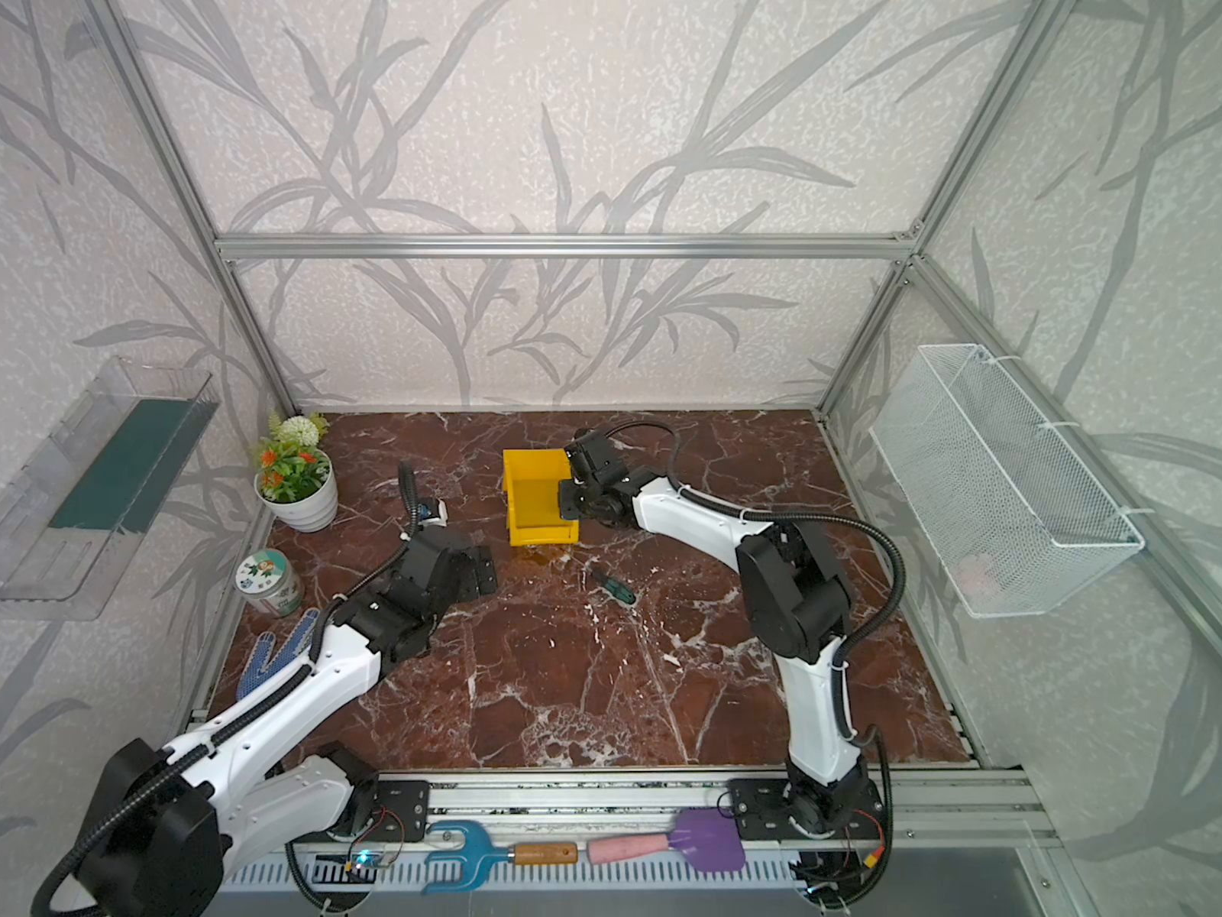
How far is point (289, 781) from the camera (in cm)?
58.1
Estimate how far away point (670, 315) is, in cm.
110.4
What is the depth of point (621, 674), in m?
0.873
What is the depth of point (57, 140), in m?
0.673
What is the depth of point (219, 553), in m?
1.013
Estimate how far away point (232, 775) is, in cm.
42.5
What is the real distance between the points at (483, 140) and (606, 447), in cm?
50.5
